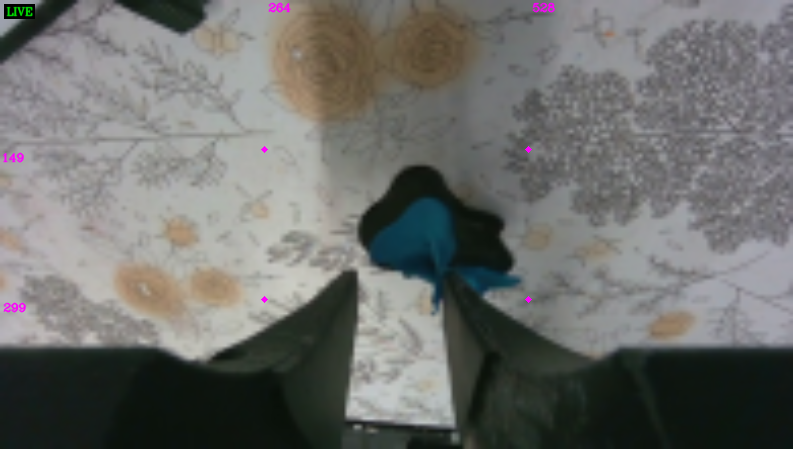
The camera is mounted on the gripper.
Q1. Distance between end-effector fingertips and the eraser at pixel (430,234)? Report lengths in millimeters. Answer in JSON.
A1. {"result_mm": 20}

